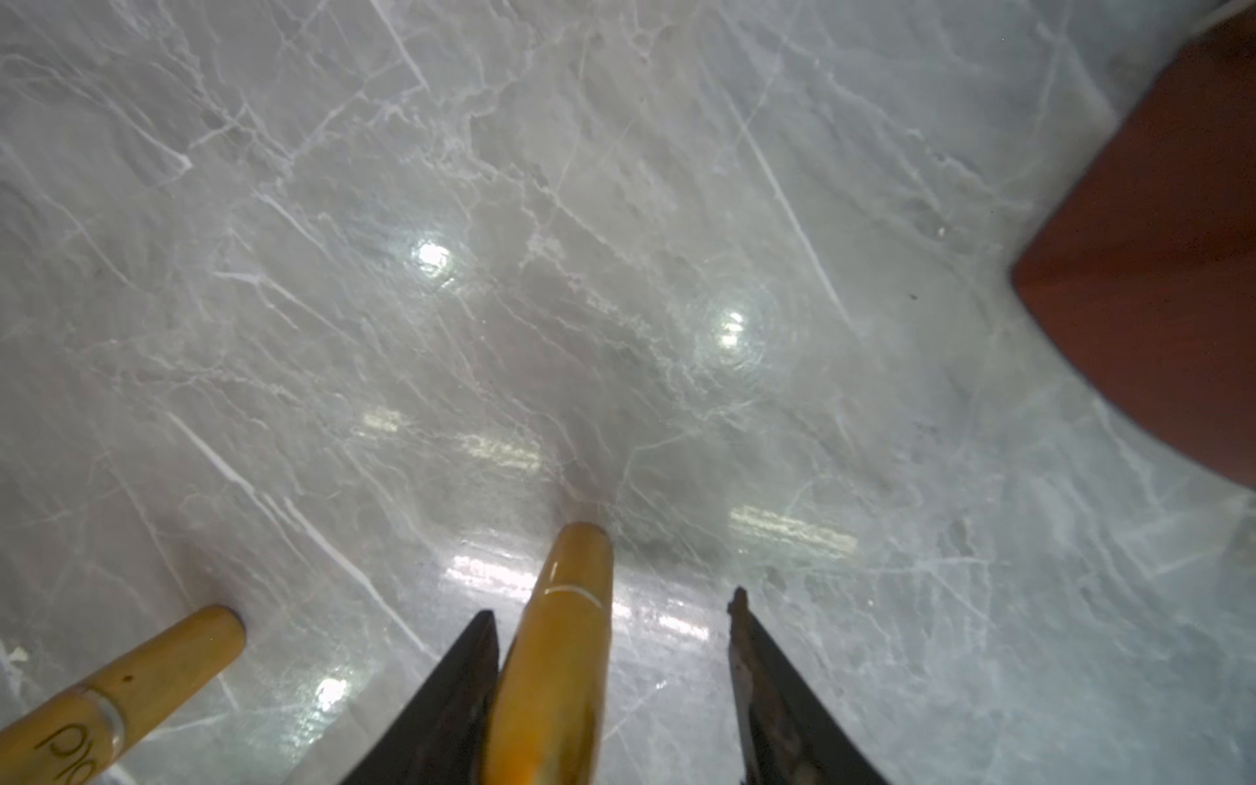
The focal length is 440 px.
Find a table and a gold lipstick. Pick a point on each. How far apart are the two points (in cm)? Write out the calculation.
Table: pixel (612, 272), depth ≈ 11.8 cm
Gold lipstick: pixel (557, 646), depth ≈ 7.6 cm
Gap across the image ≈ 7.1 cm
Depth gap = 11.8 - 7.6 = 4.2 cm
Distance = sqrt(gap across the image^2 + depth gap^2) = sqrt(7.1^2 + 4.2^2) = 8.2 cm
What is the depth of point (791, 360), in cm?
11.8
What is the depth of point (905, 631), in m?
0.12
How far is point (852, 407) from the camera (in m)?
0.12
